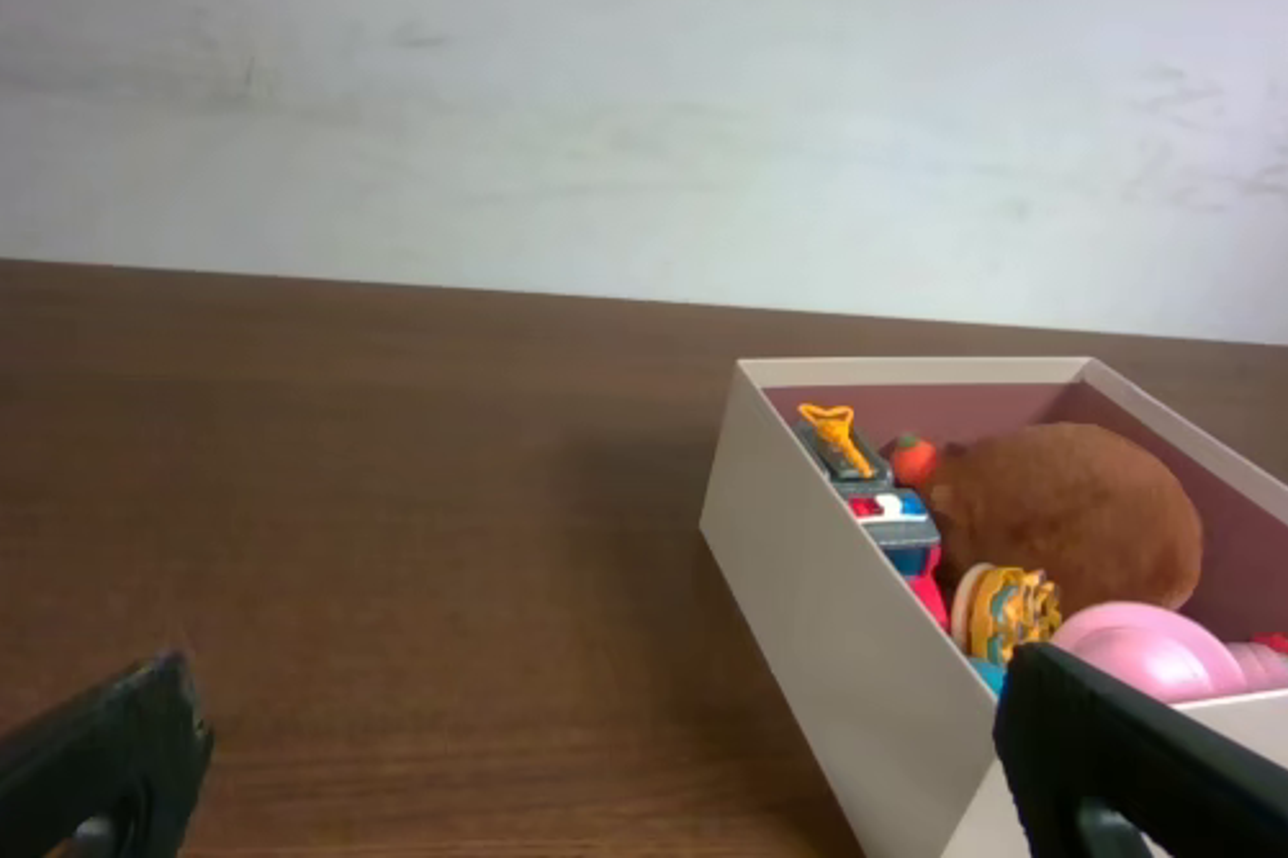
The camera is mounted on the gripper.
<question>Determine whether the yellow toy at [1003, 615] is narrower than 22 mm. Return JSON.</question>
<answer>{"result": false}</answer>
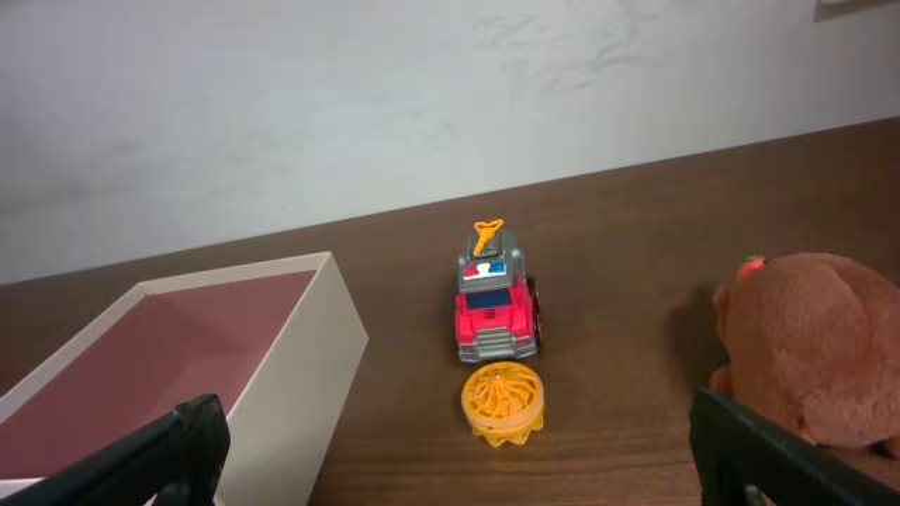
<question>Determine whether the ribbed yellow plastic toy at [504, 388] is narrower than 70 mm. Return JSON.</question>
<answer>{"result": true}</answer>
